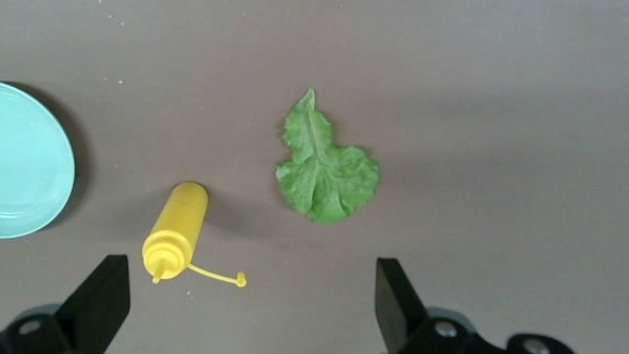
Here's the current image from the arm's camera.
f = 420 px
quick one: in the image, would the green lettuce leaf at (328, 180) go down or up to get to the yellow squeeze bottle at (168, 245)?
Down
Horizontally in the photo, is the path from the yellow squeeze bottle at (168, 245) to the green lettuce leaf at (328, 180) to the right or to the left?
Right
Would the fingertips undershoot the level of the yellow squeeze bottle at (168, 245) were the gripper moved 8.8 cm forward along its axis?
Yep
